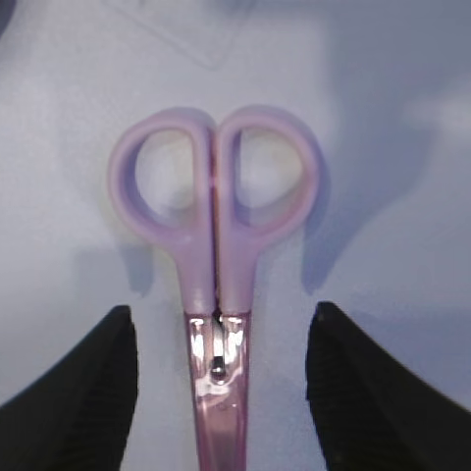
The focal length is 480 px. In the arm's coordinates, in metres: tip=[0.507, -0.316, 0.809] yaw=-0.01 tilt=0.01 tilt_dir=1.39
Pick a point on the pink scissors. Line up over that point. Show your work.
Pink scissors: at (215, 250)
Where the gripper would land: (219, 296)
Error right in the image ≈ -0.001 m
Error up in the image ≈ 0.011 m
Image right, in the arm's axes = (cos(yaw), sin(yaw)) = (cos(-0.01), sin(-0.01)) = (1.000, -0.010)
Image up, in the arm's axes = (-sin(yaw), cos(yaw)) = (0.010, 1.000)
Move = error right × image right + error up × image up = -0.001 × (1.000, -0.010) + 0.011 × (0.010, 1.000) = (-0.001, 0.011) m
New position = tip + move = (0.507, -0.316) + (-0.001, 0.011) = (0.506, -0.305) m
Distance to move = √((-0.001)² + 0.011²) = 0.011 m
Lined up already (within 0.02 m)? 0.011 < 0.02, so yes
